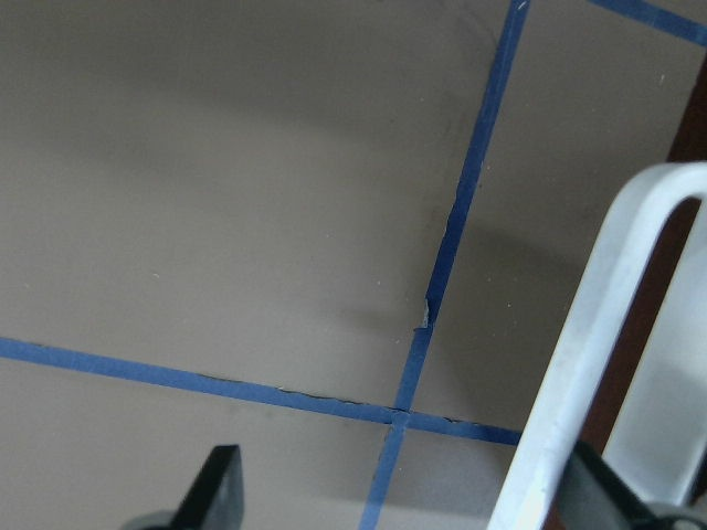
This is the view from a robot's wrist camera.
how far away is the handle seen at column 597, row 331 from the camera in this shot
142 mm
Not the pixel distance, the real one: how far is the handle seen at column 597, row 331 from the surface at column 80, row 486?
271 mm
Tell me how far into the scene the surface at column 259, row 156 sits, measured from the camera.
251 mm
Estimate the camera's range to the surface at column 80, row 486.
272 mm
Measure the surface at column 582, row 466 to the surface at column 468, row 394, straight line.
172 mm
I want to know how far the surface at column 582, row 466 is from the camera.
127 mm
